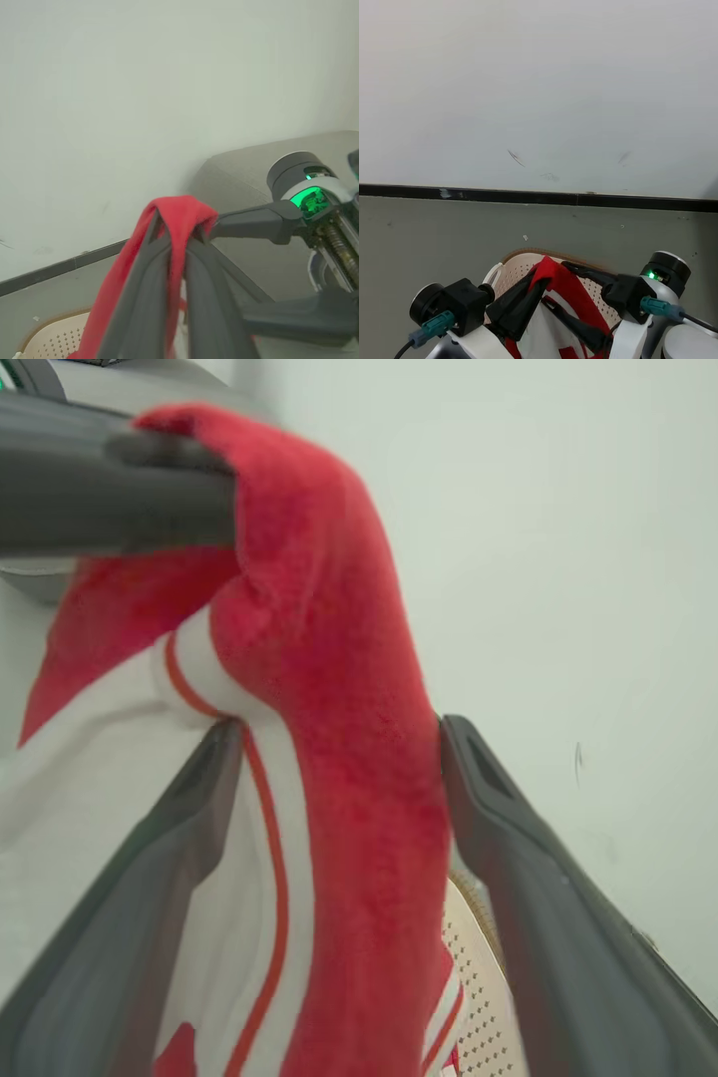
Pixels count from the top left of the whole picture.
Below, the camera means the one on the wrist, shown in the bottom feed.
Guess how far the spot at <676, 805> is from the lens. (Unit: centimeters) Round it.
55
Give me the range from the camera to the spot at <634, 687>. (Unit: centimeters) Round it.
46
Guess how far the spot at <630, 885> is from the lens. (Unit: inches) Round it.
24
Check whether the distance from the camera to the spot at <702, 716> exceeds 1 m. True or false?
false
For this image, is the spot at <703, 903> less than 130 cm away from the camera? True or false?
true
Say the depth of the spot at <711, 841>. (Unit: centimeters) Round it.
53
